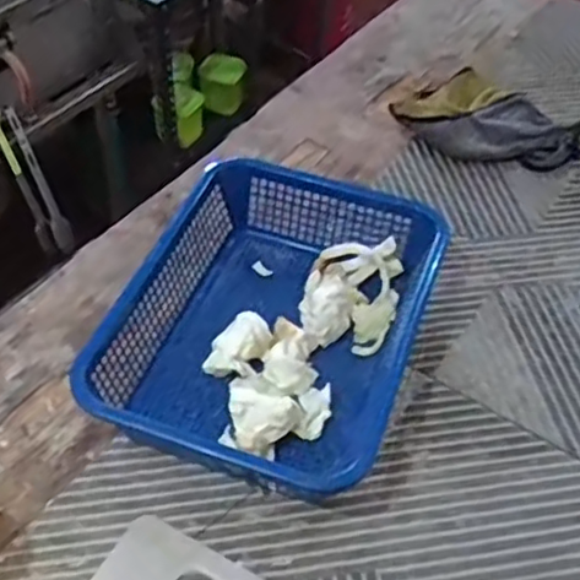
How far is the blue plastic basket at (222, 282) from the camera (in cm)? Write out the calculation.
Endpoints: (88, 340), (383, 440)
Real size ≈ 29.3 cm
Size in pixels = √((383 − 88)² + (440 − 340)²) = 311 px
Focal length ≈ 750 px
Depth = focal length × real size / size in pixels = 750 × 29.3 / 311 = 70.7 cm
